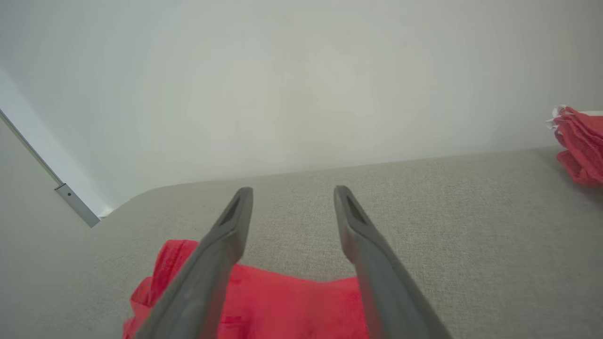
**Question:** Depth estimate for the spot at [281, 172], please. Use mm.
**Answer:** Roughly 622 mm

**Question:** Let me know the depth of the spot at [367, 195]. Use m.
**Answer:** Roughly 0.315 m

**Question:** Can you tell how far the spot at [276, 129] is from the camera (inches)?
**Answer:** Roughly 22.1 in

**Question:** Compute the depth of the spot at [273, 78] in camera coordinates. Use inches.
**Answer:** Roughly 19.7 in

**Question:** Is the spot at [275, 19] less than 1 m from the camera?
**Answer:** Yes

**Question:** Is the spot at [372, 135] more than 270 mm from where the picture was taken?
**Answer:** Yes

